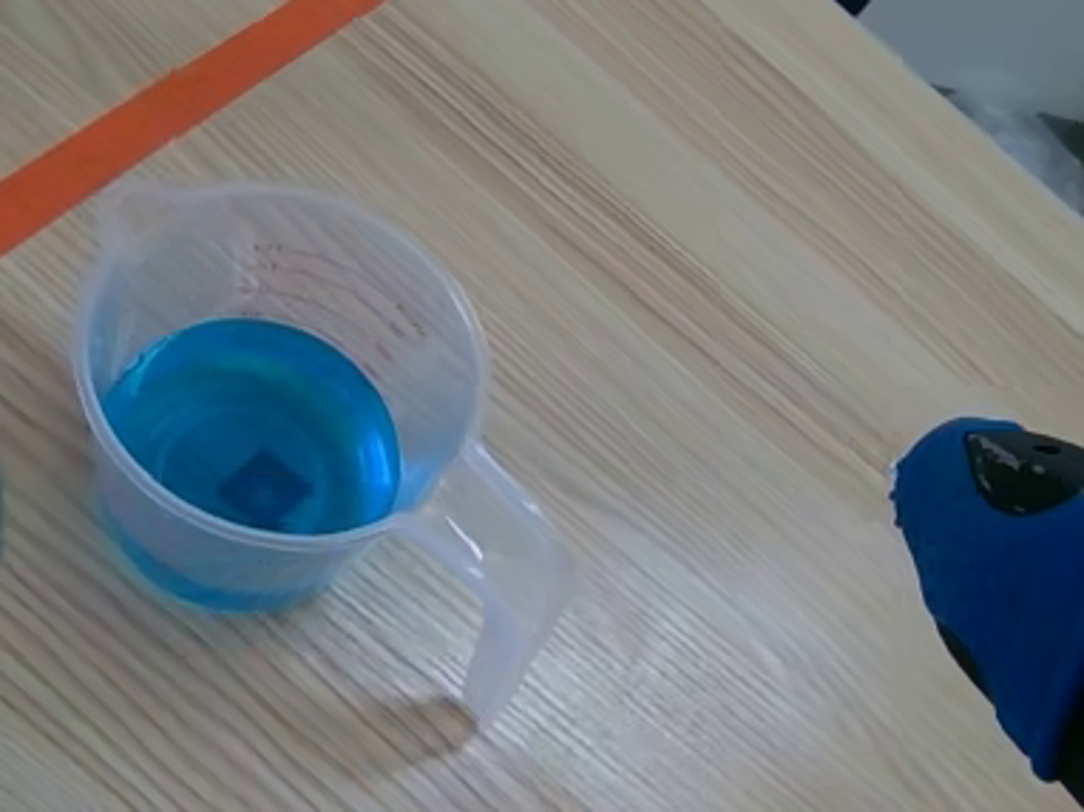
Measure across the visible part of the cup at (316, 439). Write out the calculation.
True size ≈ 10.2 cm
Edge pixels: (244, 609), (403, 235)
Apparent size = √((403 − 244)² + (609 − 235)²) = 406 px
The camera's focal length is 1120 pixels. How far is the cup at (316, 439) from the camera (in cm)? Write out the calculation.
Distance from the camera = focal length × true size ÷ apparent size = 1120 × 10.2 ÷ 406 = 28.1 cm
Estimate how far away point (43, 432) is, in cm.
30.7
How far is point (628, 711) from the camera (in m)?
0.341
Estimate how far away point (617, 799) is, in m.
0.327
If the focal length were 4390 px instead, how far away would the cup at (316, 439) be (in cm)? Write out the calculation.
Distance from the camera = focal length × true size ÷ apparent size = 4390 × 10.2 ÷ 406 = 110.3 cm
